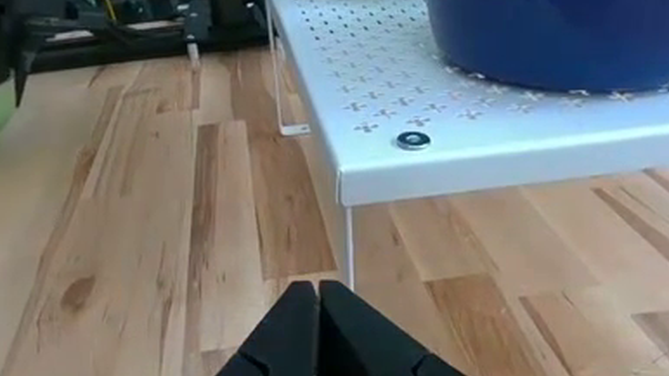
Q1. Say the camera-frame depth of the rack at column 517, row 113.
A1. Approximately 17.4 cm.

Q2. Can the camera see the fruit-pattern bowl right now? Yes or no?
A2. No.

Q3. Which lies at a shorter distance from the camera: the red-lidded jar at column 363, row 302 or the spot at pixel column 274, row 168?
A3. I can't find the red-lidded jar in this picture.

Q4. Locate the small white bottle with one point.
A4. No small white bottle in view, so I can't say.

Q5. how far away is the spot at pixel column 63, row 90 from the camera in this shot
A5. 61.6 cm, roughly.

